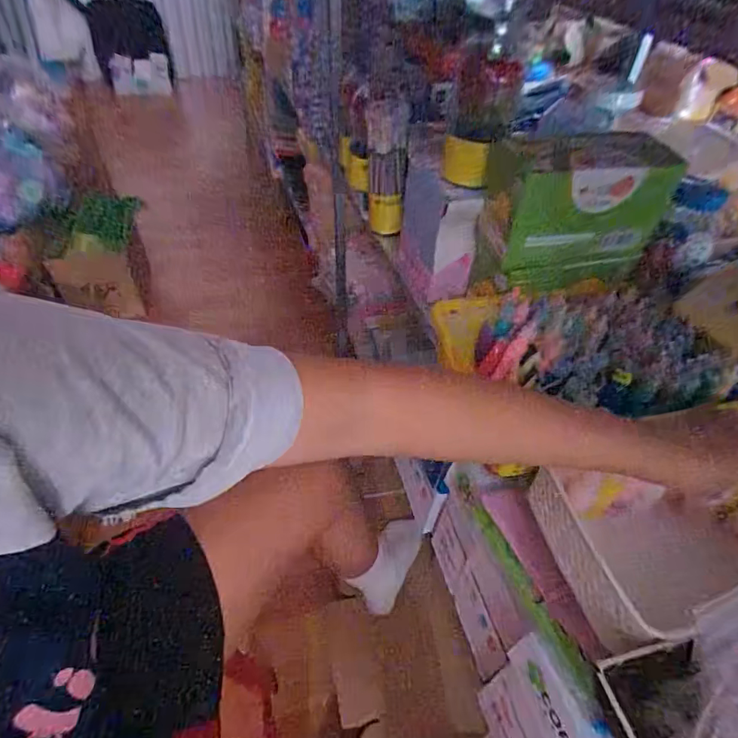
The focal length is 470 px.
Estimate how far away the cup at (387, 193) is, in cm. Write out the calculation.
Edge pixels: (387, 153), (386, 237)
Real span ≈ 13.5 cm
Apparent span = √((387 − 386)² + (237 − 153)²) = 84 px
Distance = focal length × real span ÷ apparent span = 470 × 13.5 ÷ 84 = 75.5 cm
